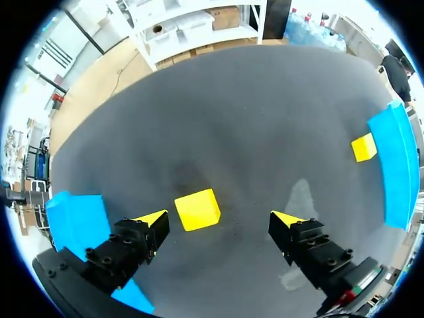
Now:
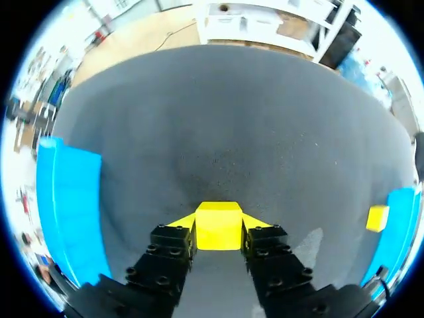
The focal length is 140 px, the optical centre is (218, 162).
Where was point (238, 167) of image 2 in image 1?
[204, 157]
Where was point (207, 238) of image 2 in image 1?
[196, 218]
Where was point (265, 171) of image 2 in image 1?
[226, 151]
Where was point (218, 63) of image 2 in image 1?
[162, 86]
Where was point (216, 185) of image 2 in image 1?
[192, 178]
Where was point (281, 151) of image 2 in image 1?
[233, 131]
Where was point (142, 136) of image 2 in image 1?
[127, 166]
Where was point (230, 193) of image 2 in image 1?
[205, 180]
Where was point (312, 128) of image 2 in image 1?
[254, 101]
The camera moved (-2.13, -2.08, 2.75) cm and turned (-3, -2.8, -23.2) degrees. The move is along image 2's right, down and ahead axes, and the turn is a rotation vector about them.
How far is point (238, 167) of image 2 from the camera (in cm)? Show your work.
In image 1: (204, 157)
Lens distortion: small
Corrected for the turn = (204, 157) rotated by (3, 2.8, 23.2) degrees = (215, 146)
Parallax in x = 215 - 238 = -23 px
Pixels from centre = 215 - 218 = -3 px
Depth = (focal length * move right - pixels from centre * move ahead) / parallax = (140 * (-2.13) - (-3) * 2.75) / (-23) = (-298.2 - (-8.25)) / (-23) = -289.95 / (-23) = 12.6 cm
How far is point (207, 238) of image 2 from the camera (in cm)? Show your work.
In image 1: (196, 218)
Lens distortion: too large to triangulate
Estimated depth ≈ 8.4 cm
